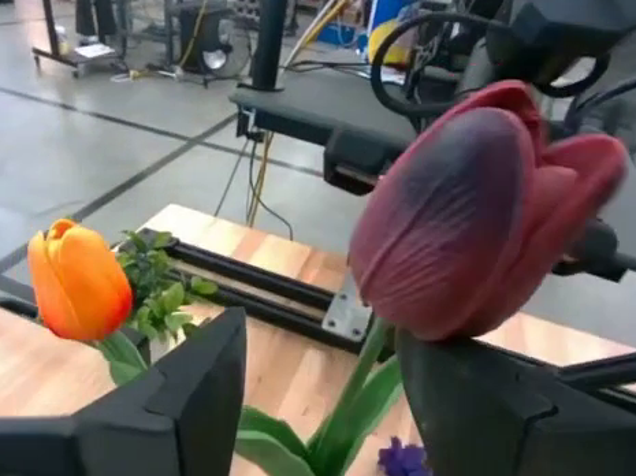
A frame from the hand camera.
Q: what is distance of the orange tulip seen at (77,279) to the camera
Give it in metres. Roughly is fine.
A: Looks like 0.15 metres.
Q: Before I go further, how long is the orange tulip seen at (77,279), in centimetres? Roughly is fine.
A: Roughly 5 centimetres.
